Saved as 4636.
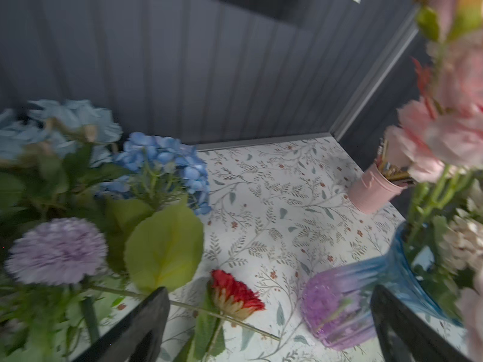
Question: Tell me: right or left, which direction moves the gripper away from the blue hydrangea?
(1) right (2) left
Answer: (1)

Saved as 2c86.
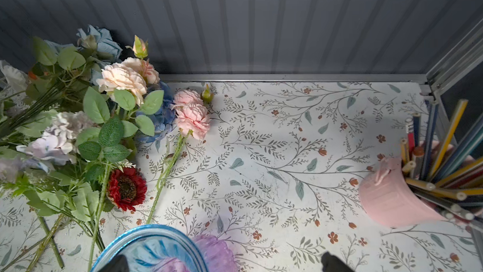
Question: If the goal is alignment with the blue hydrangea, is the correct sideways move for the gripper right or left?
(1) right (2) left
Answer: (2)

